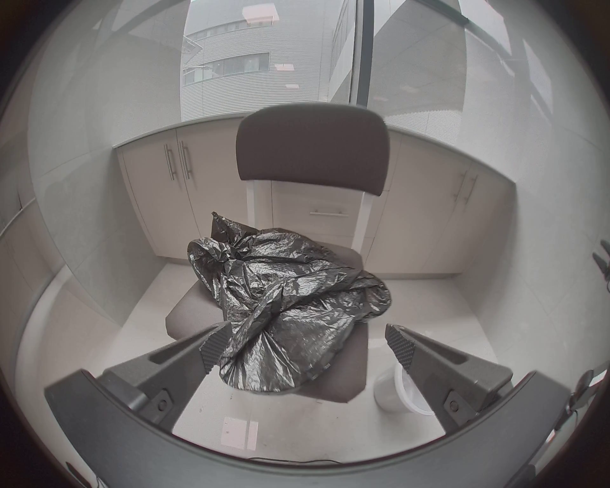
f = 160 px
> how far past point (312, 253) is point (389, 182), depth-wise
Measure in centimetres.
17.8 centimeters
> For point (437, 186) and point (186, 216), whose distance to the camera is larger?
point (186, 216)
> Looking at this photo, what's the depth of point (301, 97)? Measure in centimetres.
72.8 centimeters
